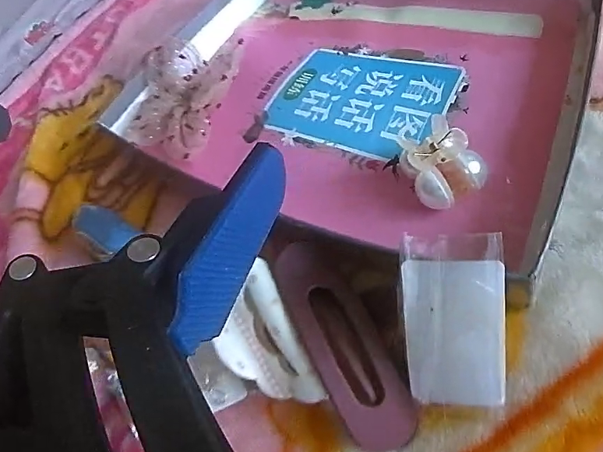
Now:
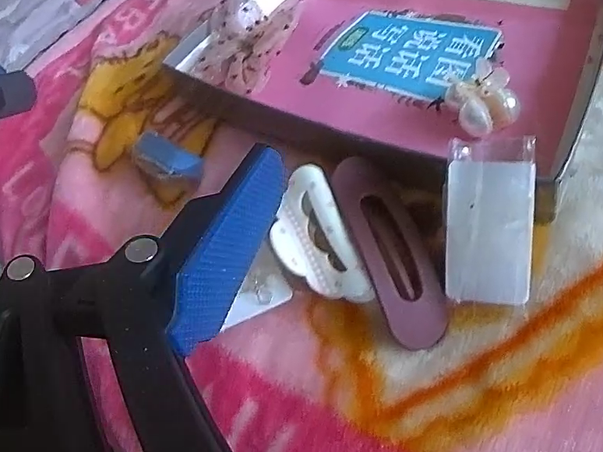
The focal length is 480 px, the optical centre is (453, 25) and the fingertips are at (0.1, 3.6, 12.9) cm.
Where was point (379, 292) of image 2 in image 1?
[335, 400]
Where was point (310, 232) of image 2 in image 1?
[256, 330]
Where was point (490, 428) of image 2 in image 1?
out of view
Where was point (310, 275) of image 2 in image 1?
[260, 379]
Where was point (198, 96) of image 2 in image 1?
[139, 156]
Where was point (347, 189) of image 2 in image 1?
[293, 281]
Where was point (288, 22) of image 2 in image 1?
[226, 70]
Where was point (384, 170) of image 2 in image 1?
[333, 255]
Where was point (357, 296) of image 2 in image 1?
[312, 402]
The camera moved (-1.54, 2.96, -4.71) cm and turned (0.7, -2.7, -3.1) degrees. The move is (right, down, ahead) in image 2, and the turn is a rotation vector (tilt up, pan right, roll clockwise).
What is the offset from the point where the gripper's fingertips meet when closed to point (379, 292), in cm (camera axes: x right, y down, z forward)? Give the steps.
Match in image 1: (335, 400)
Lens distortion: too large to triangulate
Depth by eye: about 19.2 cm
Right of the camera: about -3.4 cm
Down from the camera: about 12.2 cm
Offset = (right, down, depth) - fingertips = (-3.4, 12.2, 19.2) - (0.1, 3.6, 12.9) = (-3.5, 8.6, 6.3) cm
If I closed now, would that point be between the fingertips? no
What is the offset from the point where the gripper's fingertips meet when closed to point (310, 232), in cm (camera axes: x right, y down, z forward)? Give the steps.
Match in image 1: (256, 330)
Lens distortion: too large to triangulate
Depth by eye: about 21.8 cm
Right of the camera: about -7.2 cm
Down from the camera: about 10.4 cm
Offset = (right, down, depth) - fingertips = (-7.2, 10.4, 21.8) - (0.1, 3.6, 12.9) = (-7.3, 6.8, 8.9) cm
If I closed now, would that point be between the fingertips? no
